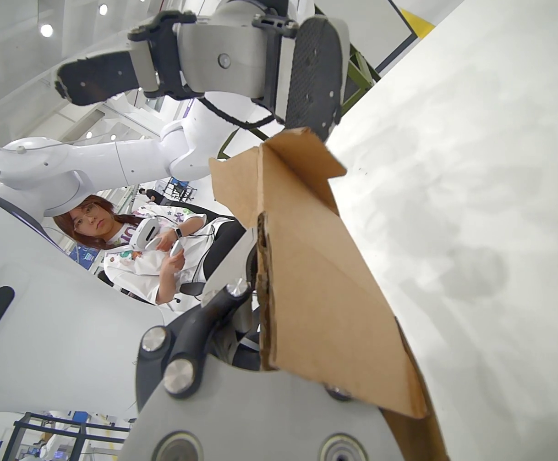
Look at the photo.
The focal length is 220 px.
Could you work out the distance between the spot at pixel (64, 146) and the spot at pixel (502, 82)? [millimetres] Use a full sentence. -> The distance from the spot at pixel (64, 146) to the spot at pixel (502, 82) is 657 millimeters.
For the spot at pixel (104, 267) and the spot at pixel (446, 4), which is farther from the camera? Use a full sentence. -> Of the two, the spot at pixel (104, 267) and the spot at pixel (446, 4), the farther is the spot at pixel (446, 4).
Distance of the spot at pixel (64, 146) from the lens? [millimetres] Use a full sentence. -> From the viewpoint of this photo, the spot at pixel (64, 146) is 353 millimeters away.
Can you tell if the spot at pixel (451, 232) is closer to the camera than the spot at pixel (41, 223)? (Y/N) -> Y
